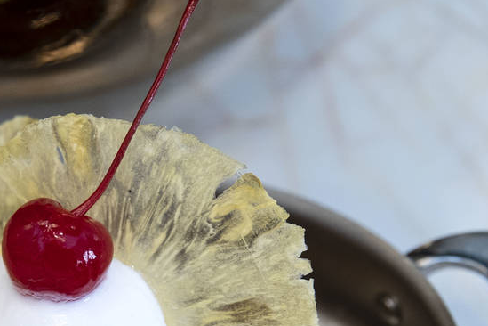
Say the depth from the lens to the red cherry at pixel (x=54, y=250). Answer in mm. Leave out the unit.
327
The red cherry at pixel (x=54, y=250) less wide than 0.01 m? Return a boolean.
false
